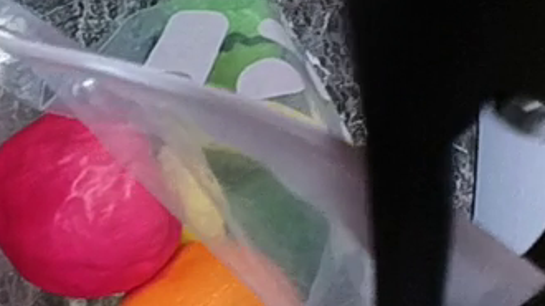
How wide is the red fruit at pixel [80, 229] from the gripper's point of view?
About 7.0 cm.
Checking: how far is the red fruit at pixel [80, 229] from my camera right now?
About 18.2 cm.
